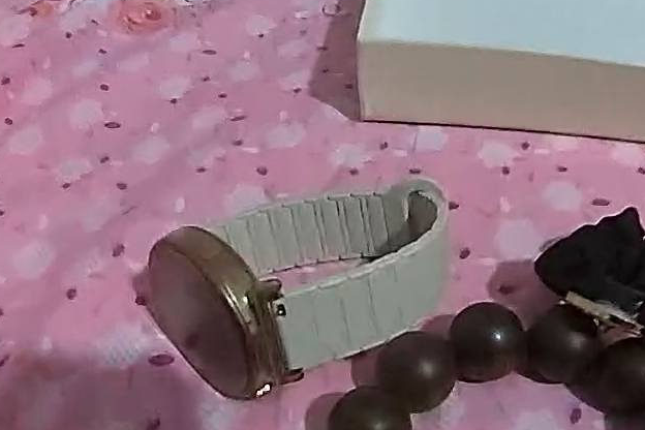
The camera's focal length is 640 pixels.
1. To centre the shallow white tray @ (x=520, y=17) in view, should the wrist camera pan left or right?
Right
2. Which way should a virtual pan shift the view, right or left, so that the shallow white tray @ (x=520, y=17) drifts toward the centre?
Right
